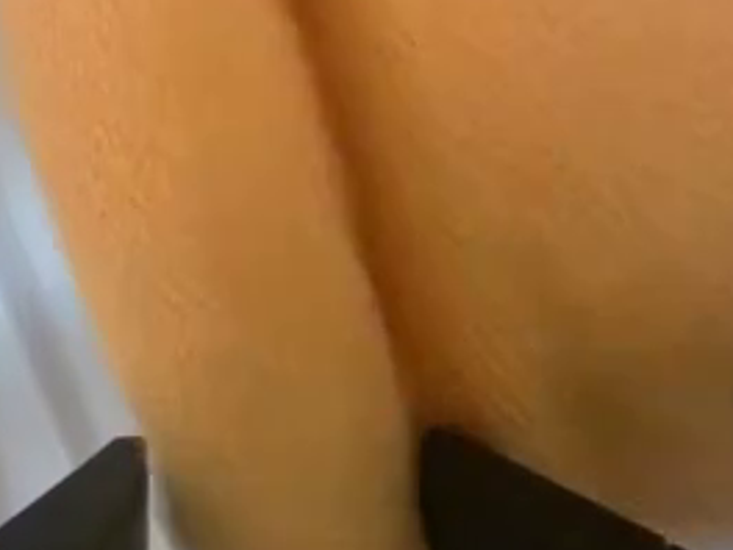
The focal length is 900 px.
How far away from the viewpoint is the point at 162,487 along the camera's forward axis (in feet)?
0.333

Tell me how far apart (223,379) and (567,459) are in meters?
0.041

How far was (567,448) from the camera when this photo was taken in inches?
4.25

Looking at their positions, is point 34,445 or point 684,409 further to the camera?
point 34,445

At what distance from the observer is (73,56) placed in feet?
0.311

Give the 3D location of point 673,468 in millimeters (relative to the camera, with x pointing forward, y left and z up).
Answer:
(105, -33, -21)

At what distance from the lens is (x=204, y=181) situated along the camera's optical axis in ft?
0.314

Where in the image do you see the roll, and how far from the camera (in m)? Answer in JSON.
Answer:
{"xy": [267, 448], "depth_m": 0.099}

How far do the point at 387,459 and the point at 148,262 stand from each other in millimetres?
35

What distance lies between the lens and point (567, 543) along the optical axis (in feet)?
0.263

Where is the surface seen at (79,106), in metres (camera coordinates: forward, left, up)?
(0.095, 0.031, 0.018)

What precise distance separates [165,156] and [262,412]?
0.030 metres

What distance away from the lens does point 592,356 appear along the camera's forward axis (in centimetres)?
10.5

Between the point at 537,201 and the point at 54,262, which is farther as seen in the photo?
the point at 54,262

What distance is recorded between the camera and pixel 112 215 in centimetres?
9.7

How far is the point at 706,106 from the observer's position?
95 millimetres

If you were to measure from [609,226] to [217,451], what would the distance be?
0.048 metres

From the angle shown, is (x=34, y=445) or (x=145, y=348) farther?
(x=34, y=445)
